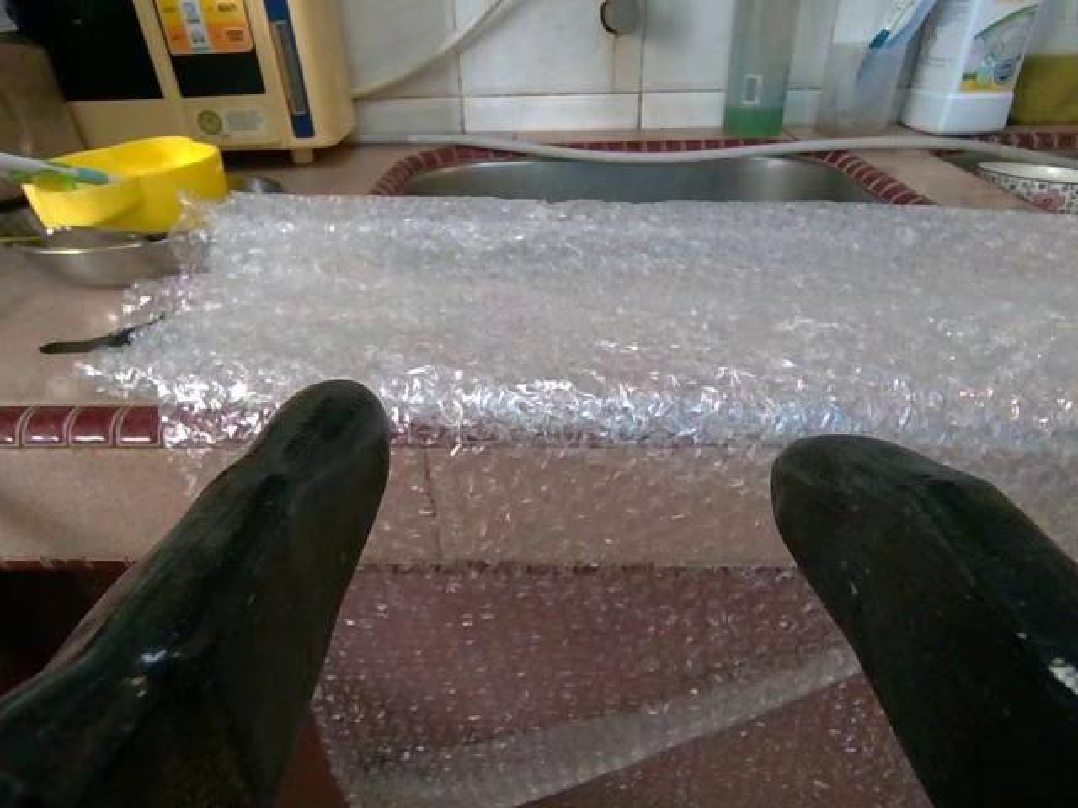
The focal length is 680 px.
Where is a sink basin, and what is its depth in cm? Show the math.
Position in the image: (743, 177)
Opposite edges: (408, 179), (853, 179)
Apparent size = 853 - 408 = 445 px
Real size ~ 39.9 cm
Depth = focal length * real size / apparent size = 680 * 39.9 / 445 = 61.0 cm
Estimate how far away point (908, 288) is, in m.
0.29
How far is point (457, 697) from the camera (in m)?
0.34
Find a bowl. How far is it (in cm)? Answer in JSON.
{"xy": [1046, 186], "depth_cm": 55.8}
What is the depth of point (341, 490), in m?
0.09
